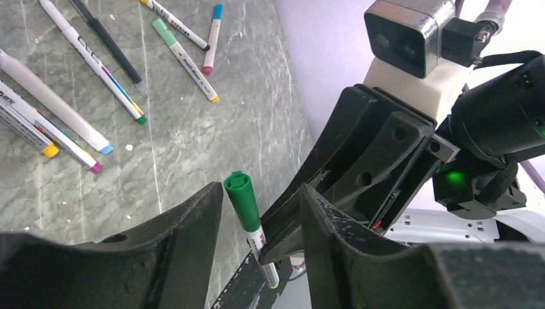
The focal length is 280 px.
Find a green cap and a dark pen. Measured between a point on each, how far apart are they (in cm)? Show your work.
Green cap: pixel (237, 183), depth ≈ 12.5 cm
Dark pen: pixel (93, 22), depth ≈ 25.1 cm
Offset in the image plane ≈ 20.0 cm
Depth offset = 25.1 − 12.5 = 12.6 cm
Distance = √(offset in the image plane² + depth offset²) = √(20.0² + 12.6²) = 23.6 cm
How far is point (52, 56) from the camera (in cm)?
22.6
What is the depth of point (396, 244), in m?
0.07
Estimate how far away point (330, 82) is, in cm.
70.5
